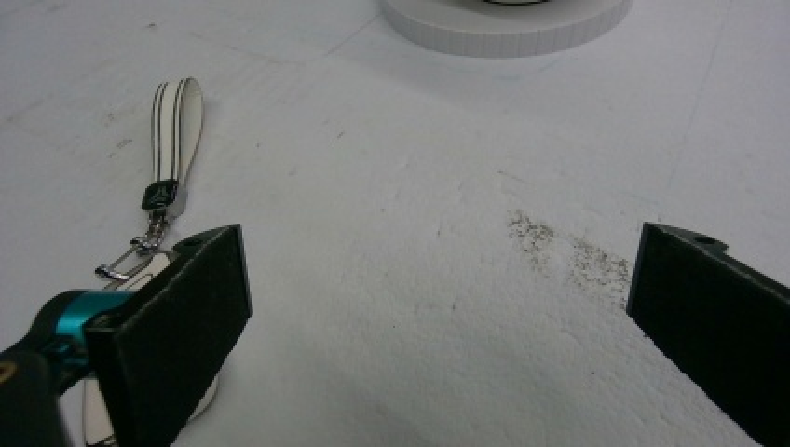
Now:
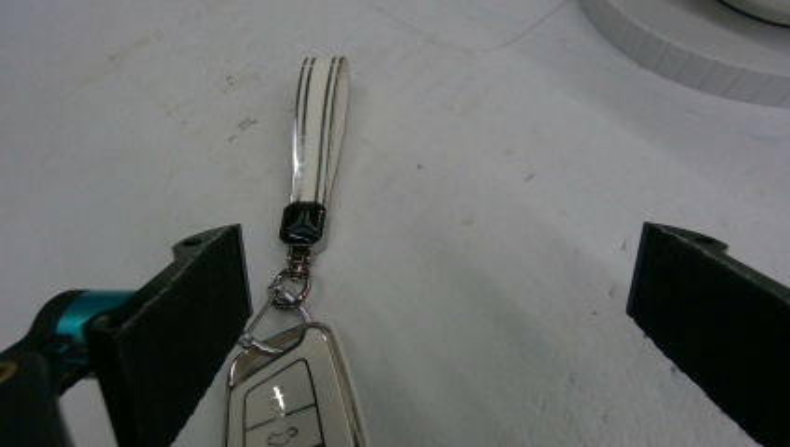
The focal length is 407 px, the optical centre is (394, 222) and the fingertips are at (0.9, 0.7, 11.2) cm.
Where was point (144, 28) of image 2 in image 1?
[39, 94]
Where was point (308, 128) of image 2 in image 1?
[162, 131]
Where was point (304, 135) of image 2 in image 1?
[159, 135]
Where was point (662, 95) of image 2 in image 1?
[441, 64]
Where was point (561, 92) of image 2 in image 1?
[368, 76]
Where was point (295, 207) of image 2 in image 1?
[154, 185]
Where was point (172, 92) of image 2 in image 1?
[61, 133]
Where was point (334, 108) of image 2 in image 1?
[182, 114]
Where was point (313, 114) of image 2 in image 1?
[166, 120]
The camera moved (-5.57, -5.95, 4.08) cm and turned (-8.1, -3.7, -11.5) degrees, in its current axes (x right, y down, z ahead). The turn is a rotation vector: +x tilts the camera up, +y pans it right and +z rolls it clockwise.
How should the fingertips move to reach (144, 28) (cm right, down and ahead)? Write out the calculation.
In image 1: (39, 94)
Lens distortion: small
Without the rotation = (39, 94) rotated by (8.1, 3.7, 11.5) degrees = (99, -32)
Parallax in y = -32 - 28 = -60 px
Pixels from centre = -32 - 222 = -254 px
Depth = (focal length · move down - pixels from centre · move ahead) / parallax = (407 · (-5.95) - (-254) · 4.08) / (-60) = (-2421.65 - (-1036.32)) / (-60) = -1385.33 / (-60) = 23.1 cm
Right of the camera ≈ -14.4 cm
Down from the camera ≈ -11.1 cm
Offset = (right, down, depth) - fingertips = (-14.4, -11.1, 23.1) - (0.9, 0.7, 11.2) = (-15.3, -11.8, 11.9) cm
Between the fingers? no
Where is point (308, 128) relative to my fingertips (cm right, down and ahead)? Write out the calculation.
In image 1: (162, 131)
Lens distortion: small
Without the rotation = (162, 131) rotated by (8.1, 3.7, 11.5) degrees = (214, 29)
Parallax in y = 29 - 128 = -99 px
Pixels from centre = 29 - 222 = -193 px
Depth = (focal length · move down - pixels from centre · move ahead) / parallax = (407 · (-5.95) - (-193) · 4.08) / (-99) = (-2421.65 - (-787.44)) / (-99) = -1634.21 / (-99) = 16.5 cm
Right of the camera = (x - centre x) · depth / focal length = (308 - 394) · 16.5 / 407 = -3.5 cm
Down from the camera = (y - centre y) · depth / focal length = (128 - 222) · 16.5 / 407 = -3.8 cm
Offset = (right, down, depth) - fingertips = (-3.5, -3.8, 16.5) - (0.9, 0.7, 11.2) = (-4.4, -4.5, 5.3) cm
Between the fingers? no
